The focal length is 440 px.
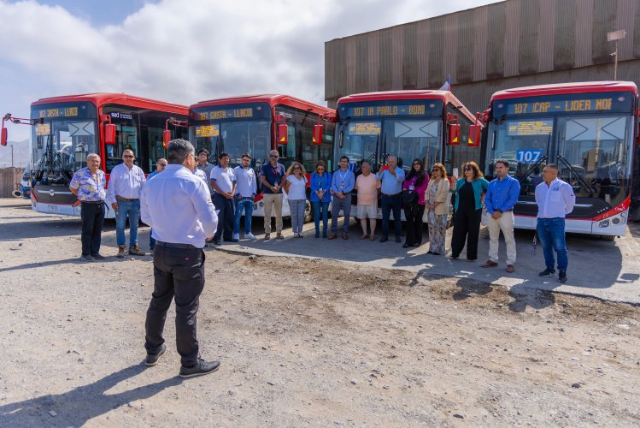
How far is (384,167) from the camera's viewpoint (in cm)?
970

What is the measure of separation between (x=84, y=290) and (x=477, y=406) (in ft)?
16.2

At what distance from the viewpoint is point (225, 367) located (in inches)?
143

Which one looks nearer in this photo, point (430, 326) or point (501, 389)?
point (501, 389)

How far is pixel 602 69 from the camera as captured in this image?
20891 millimetres

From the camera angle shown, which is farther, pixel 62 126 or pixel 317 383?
pixel 62 126

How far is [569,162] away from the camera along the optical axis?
8.58 m

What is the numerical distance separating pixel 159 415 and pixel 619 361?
3.82 meters

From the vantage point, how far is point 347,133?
10.1m

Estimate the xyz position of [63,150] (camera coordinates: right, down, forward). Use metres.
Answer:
(-6.41, -1.59, 11.09)

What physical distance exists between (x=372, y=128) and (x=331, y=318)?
235 inches

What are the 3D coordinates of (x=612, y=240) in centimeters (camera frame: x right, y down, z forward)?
(654, 60, 993)

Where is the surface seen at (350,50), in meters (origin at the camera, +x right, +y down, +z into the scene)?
(1.97, -10.48, 28.42)

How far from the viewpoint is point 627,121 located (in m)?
8.27

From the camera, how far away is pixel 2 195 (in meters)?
24.0

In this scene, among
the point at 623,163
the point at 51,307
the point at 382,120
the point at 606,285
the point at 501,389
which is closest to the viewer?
the point at 501,389

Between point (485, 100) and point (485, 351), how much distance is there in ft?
73.3

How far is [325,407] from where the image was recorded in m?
3.06

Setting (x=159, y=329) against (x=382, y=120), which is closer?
(x=159, y=329)

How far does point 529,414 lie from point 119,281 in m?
5.33

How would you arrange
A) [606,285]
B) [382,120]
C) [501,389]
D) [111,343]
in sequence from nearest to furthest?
[501,389] < [111,343] < [606,285] < [382,120]

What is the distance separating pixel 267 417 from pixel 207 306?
2434 millimetres

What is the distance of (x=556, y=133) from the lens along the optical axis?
340 inches
